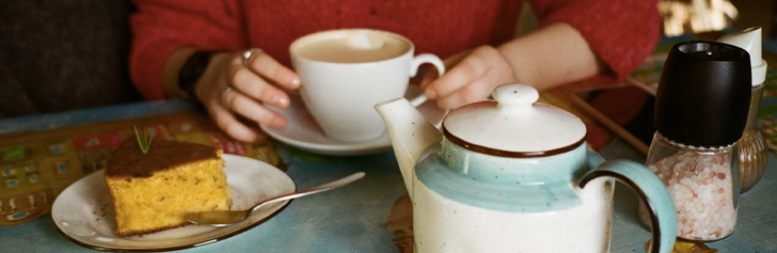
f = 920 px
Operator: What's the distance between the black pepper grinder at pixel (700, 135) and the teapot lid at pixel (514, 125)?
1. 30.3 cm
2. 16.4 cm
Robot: 2
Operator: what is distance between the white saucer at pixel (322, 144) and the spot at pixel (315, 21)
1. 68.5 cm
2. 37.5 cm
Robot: 2
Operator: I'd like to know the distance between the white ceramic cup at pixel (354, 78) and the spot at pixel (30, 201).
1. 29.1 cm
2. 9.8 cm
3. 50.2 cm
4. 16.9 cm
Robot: 1
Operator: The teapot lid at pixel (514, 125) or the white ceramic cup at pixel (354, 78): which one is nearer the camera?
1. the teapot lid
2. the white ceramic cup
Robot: 1
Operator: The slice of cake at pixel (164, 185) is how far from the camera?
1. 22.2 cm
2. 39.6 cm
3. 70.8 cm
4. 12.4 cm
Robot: 3
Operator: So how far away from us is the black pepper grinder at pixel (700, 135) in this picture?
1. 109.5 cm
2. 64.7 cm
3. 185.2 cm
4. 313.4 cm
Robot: 2
